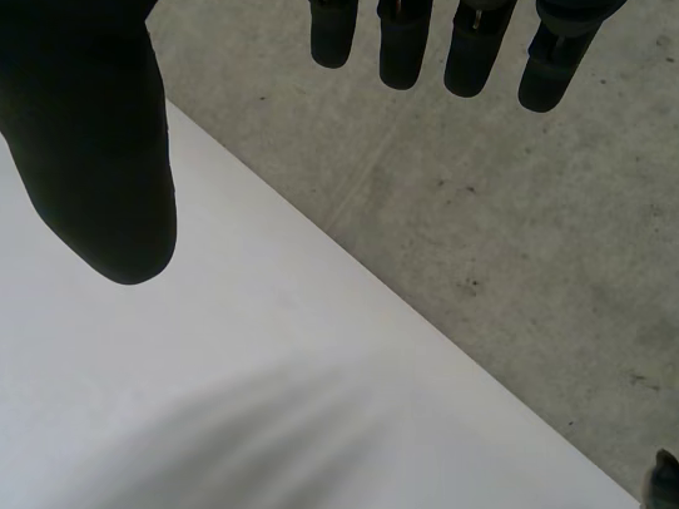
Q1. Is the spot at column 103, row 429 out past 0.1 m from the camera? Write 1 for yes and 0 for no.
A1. 1

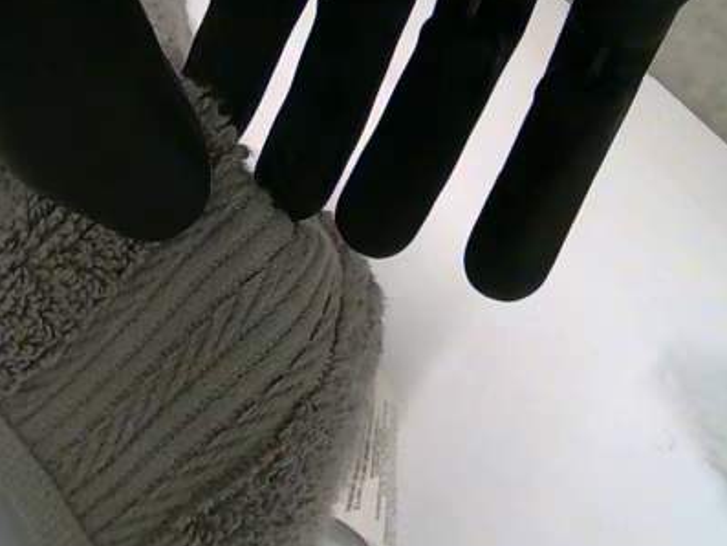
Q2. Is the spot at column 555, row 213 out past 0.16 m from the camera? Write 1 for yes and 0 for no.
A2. 0

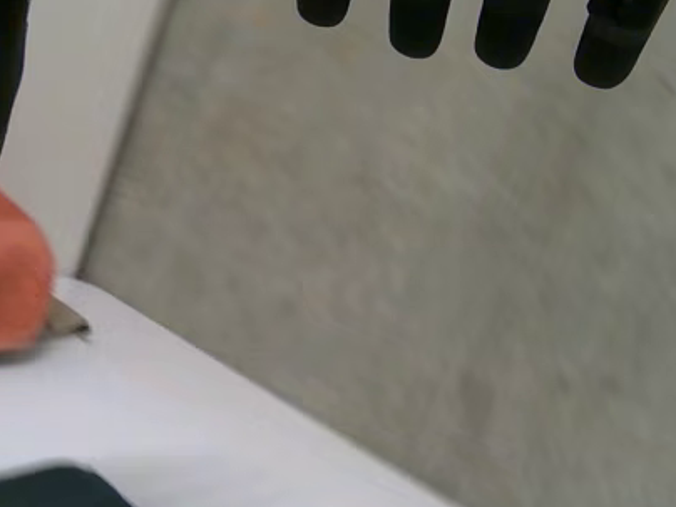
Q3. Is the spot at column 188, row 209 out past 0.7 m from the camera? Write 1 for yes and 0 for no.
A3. 1

